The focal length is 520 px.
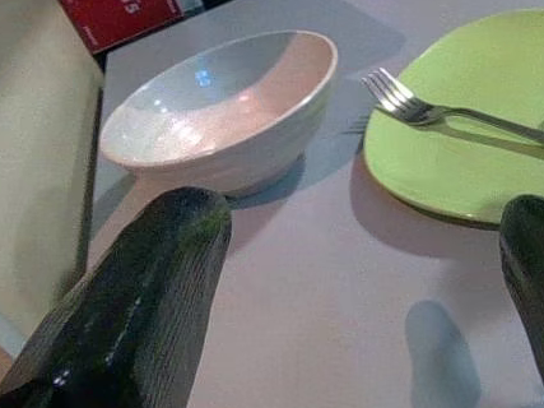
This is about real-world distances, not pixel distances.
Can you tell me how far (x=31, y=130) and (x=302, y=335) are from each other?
1.082ft

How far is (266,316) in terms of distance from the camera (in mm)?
260

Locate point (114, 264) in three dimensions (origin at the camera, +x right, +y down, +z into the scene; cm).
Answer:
(-2.1, 0.8, 7.2)

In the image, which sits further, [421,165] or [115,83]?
[115,83]

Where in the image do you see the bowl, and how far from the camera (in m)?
(222, 112), 0.389 m

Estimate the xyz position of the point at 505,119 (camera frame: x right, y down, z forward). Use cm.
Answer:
(14.0, -5.1, 29.7)

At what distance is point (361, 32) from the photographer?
0.480m

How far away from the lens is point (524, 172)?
261 millimetres

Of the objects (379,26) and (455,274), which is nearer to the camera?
(455,274)

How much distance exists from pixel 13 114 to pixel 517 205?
17.23 inches

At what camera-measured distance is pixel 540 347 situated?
0.083m

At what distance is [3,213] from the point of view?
0.360 m

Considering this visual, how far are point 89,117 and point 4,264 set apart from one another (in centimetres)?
32.7

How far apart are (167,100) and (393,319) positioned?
0.770 feet

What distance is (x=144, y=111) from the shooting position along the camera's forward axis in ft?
1.211

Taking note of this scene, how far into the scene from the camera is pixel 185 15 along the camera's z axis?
77.6cm

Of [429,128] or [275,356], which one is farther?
[429,128]

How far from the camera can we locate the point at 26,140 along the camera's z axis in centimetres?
43.9
